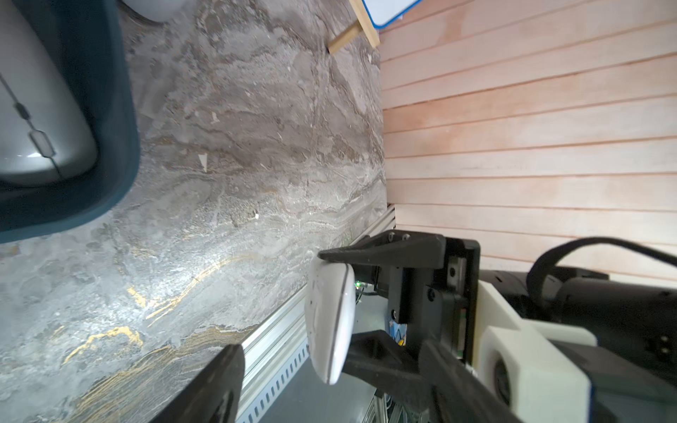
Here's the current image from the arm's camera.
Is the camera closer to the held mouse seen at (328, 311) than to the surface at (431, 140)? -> yes
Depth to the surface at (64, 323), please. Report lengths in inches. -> Close to 7.1 in.
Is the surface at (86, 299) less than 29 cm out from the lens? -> yes
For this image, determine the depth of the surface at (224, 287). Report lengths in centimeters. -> It's 29.1 cm away.
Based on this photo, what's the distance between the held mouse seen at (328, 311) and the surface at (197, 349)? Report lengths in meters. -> It comes to 0.223 m.
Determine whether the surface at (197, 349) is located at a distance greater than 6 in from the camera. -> yes
